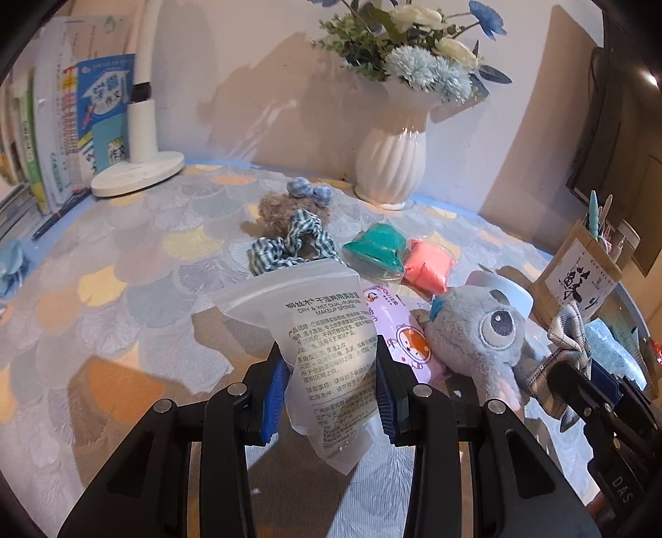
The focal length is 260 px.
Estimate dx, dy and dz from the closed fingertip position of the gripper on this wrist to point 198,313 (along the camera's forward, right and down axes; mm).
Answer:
(20, -85, -10)

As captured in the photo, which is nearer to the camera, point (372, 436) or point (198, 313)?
point (372, 436)

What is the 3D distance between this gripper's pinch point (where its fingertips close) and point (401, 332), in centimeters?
5.0

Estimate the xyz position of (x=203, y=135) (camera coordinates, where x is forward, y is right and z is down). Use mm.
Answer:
(334, -203, -228)

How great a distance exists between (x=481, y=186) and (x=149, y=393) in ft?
1.751

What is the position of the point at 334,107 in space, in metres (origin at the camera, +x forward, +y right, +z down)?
(0.318, 0.009, -0.249)

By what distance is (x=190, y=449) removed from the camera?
0.200ft

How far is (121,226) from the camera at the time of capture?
190 mm

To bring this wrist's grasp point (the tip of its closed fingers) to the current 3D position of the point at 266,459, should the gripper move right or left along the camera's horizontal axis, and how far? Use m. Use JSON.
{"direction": "left", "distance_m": 0.030}

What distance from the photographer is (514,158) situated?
34.4 centimetres

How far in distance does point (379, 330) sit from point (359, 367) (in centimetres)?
5.1

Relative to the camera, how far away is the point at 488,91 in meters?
0.268

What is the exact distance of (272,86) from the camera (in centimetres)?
29.2

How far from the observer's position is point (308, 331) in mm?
99

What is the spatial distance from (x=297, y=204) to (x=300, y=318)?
0.126 m

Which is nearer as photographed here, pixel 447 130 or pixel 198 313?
pixel 198 313

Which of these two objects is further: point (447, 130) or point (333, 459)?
point (447, 130)

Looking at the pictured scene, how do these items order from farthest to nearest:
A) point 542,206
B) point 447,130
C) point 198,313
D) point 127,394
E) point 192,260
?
point 542,206 > point 447,130 > point 192,260 > point 198,313 > point 127,394

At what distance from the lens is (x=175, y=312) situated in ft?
0.478

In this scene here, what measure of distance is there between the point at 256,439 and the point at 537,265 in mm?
474

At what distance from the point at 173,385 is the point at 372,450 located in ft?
0.373

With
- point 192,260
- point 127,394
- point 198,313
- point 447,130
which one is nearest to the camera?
point 127,394

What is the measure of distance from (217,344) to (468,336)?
14.6 centimetres

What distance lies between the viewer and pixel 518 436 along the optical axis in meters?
0.047

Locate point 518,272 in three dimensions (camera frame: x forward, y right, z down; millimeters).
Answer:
(291, 273, -5)

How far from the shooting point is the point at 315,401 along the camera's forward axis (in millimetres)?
94

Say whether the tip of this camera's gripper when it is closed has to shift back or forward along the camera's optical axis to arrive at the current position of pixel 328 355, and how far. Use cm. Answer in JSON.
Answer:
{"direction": "back", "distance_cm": 3.3}
